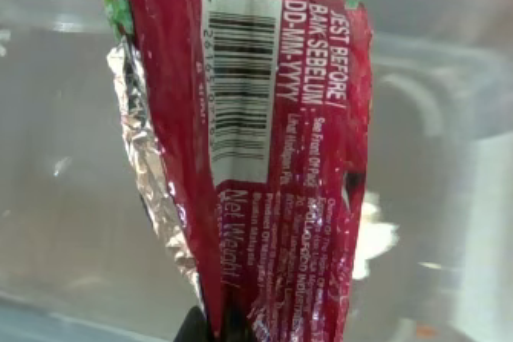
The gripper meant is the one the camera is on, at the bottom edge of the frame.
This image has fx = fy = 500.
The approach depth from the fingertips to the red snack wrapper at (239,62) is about 1.7 centimeters.
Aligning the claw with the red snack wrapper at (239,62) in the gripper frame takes 0.4 centimeters right and 4.8 centimeters up.
